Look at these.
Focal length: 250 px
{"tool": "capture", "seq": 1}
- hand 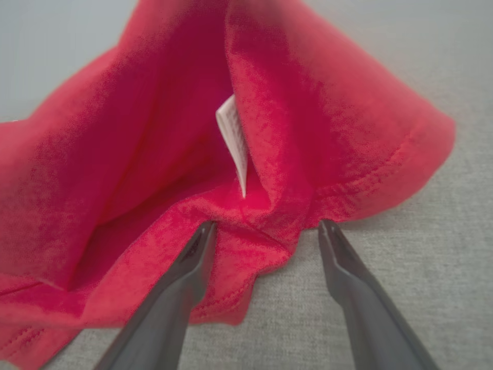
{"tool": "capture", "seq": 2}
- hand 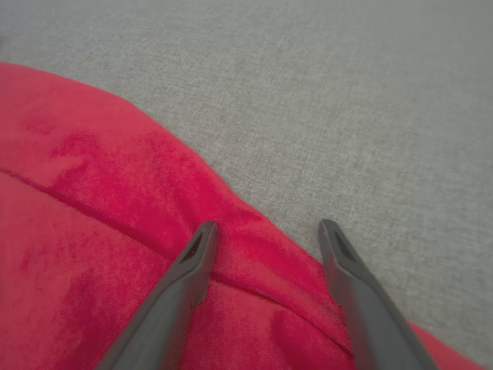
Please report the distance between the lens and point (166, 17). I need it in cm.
19.9 centimetres
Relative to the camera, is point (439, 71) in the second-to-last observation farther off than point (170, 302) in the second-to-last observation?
yes
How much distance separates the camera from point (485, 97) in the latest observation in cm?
10.6 centimetres
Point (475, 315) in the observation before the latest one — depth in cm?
7.8 centimetres
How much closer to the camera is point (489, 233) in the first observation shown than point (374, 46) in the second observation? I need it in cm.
4.2 centimetres
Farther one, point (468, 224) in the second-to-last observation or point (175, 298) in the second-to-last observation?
point (468, 224) in the second-to-last observation
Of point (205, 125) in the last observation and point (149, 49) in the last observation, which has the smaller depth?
point (205, 125) in the last observation
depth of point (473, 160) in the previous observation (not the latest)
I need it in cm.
11.6 centimetres
